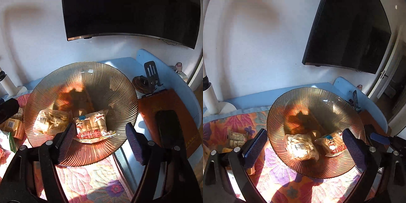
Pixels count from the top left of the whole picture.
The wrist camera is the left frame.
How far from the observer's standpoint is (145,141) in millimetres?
76

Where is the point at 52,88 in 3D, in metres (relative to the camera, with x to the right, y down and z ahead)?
(-0.153, -0.041, 0.269)

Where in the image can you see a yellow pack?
(12, 125)

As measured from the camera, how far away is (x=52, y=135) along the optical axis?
0.577 feet

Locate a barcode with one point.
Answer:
(43,120)

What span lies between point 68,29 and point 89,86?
190 millimetres

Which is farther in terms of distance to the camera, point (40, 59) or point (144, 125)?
point (40, 59)

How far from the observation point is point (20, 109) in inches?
9.29

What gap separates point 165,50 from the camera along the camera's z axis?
0.504 metres

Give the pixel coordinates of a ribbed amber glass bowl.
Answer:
(83, 64)

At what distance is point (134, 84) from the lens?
33.4 centimetres

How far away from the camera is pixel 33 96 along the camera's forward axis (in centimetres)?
21.9

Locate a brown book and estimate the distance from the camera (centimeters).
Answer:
(150,106), 25.1 centimeters

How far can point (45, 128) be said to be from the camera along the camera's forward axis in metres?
0.172

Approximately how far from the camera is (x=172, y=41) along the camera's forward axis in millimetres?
332

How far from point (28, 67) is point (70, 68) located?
23.0 centimetres

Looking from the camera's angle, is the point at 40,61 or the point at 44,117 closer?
the point at 44,117

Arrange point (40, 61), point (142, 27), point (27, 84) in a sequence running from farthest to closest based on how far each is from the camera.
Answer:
1. point (27, 84)
2. point (40, 61)
3. point (142, 27)

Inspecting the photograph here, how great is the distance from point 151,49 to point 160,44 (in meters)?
0.093

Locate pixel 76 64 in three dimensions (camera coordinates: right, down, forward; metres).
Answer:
(-0.075, -0.116, 0.275)

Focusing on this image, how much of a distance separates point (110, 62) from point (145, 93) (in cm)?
22.8
